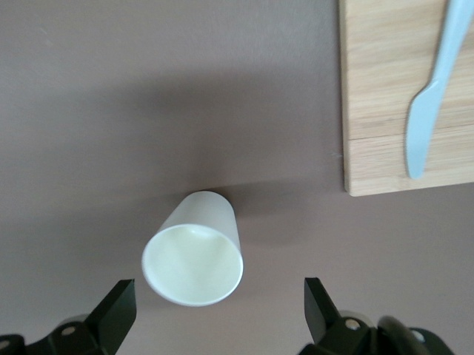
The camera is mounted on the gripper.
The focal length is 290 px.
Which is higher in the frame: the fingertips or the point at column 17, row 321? the fingertips
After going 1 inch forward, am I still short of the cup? yes
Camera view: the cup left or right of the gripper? left
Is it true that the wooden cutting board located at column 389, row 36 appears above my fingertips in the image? yes
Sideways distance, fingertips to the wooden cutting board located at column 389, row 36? 4.9 inches to the right
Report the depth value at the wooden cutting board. 8.4 inches
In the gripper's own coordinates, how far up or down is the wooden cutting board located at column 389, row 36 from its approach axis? 6.3 inches up
